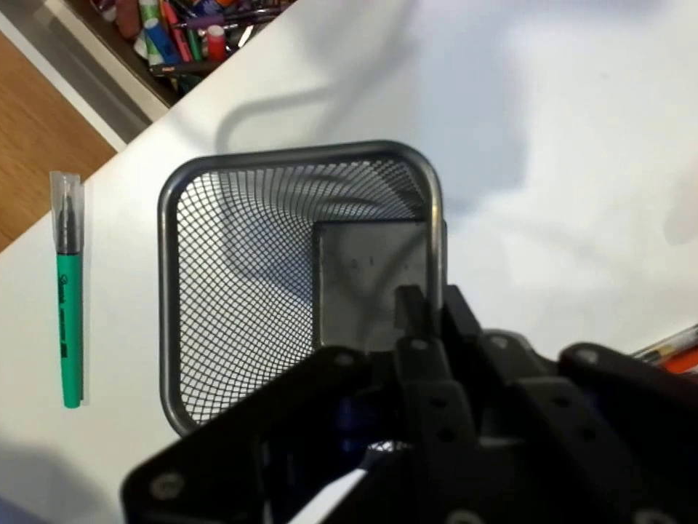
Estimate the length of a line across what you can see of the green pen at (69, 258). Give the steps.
Actual span ≈ 13.1 cm
Opposite edges: (65, 173), (76, 407)
Span in the image = √((76 - 65)² + (407 - 173)²) = 234 px
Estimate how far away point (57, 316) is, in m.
0.294
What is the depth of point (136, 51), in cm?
57.0
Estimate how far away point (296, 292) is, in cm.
26.6
